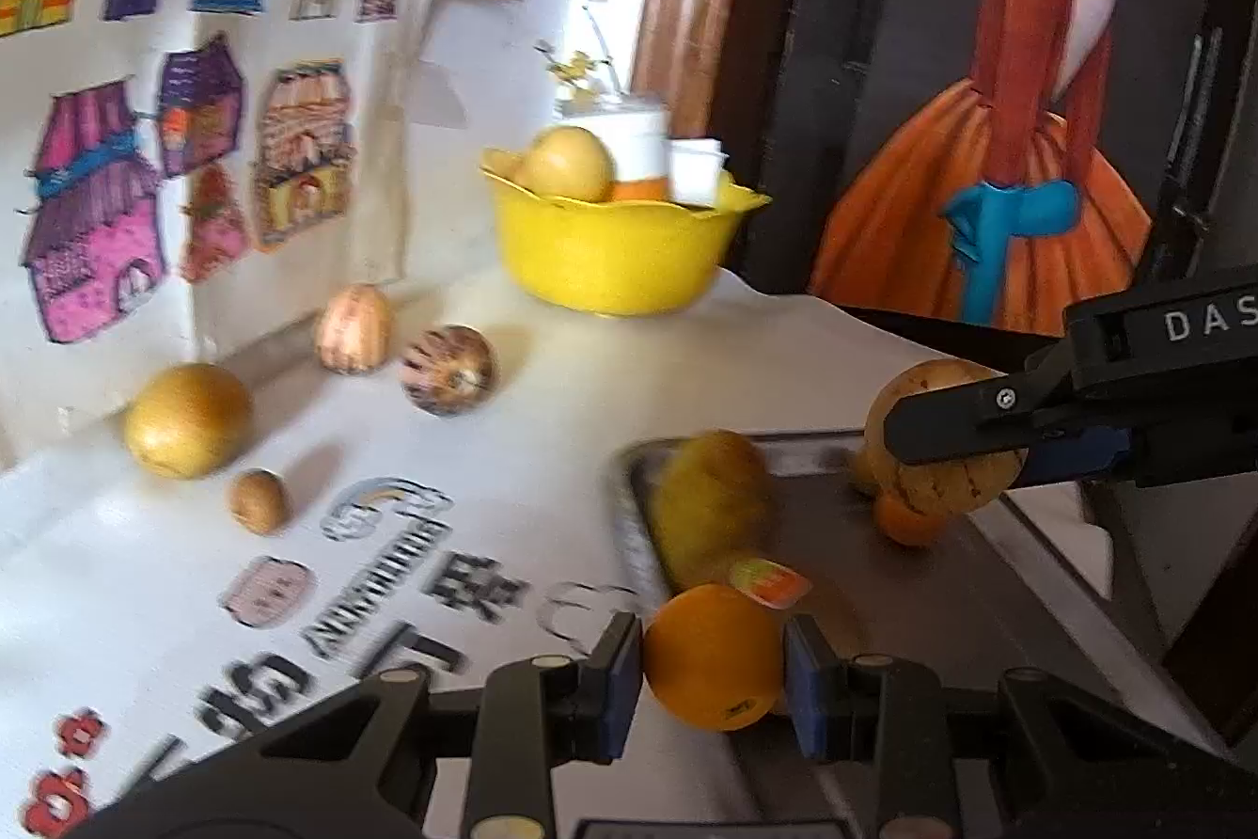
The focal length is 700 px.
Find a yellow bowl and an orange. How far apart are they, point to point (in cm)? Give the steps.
Yellow bowl: at (619, 259), depth ≈ 44.7 cm
Orange: at (713, 654), depth ≈ 13.5 cm
Gap in the image plane ≈ 18.2 cm
Depth gap = 44.7 - 13.5 = 31.2 cm
Straight-line distance = √(gap in the image plane² + depth gap²) = √(18.2² + 31.2²) = 36.1 cm
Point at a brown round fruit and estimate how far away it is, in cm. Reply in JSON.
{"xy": [451, 365], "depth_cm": 33.7}
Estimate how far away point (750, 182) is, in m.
0.772
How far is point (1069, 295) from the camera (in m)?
0.990
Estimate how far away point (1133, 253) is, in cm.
97.9
